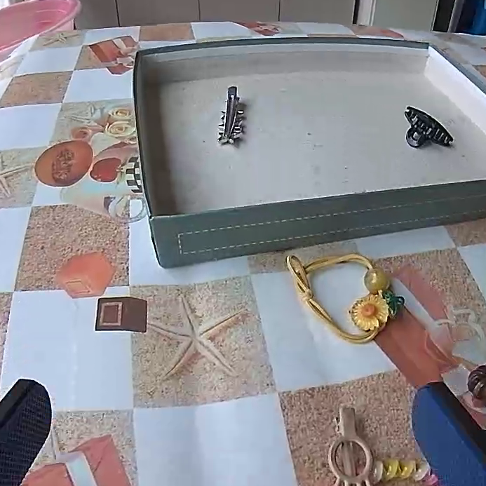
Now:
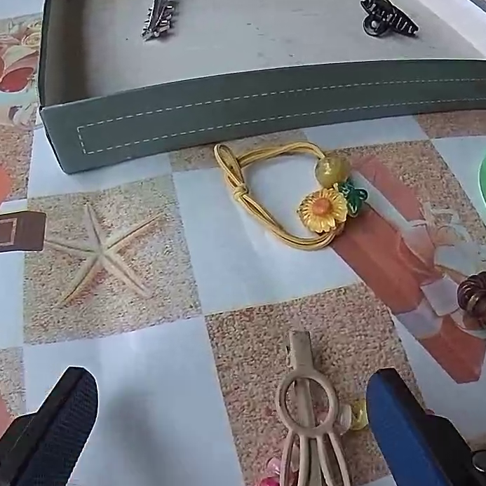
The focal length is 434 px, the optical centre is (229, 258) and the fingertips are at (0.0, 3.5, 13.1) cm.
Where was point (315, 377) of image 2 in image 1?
[357, 440]
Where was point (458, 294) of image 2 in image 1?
[468, 380]
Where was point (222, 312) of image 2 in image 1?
[291, 390]
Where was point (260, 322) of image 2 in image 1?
[319, 399]
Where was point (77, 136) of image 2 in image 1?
[177, 241]
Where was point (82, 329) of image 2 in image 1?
[181, 398]
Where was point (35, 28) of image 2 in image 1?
[117, 117]
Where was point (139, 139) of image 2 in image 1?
[226, 246]
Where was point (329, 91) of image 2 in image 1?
[378, 211]
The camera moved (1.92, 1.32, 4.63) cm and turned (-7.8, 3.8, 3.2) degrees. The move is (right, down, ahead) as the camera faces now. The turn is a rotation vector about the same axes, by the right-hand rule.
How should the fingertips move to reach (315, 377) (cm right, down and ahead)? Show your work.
In image 1: (357, 440)
Lens distortion: too large to triangulate
Estimated depth ≈ 13.1 cm
Right of the camera ≈ 2.7 cm
Down from the camera ≈ 3.7 cm
Offset = (right, down, depth) − fingertips = (2.7, 3.7, 13.1) − (0.0, 3.5, 13.1) = (2.7, 0.2, 0.0) cm
Between the fingers? maybe
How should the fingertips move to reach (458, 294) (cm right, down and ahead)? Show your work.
In image 1: (468, 380)
Lens distortion: too large to triangulate
Estimated depth ≈ 13.6 cm
Right of the camera ≈ 8.0 cm
Down from the camera ≈ 1.2 cm
Offset = (right, down, depth) − fingertips = (8.0, 1.2, 13.6) − (0.0, 3.5, 13.1) = (8.0, -2.3, 0.5) cm
Between the fingers? no
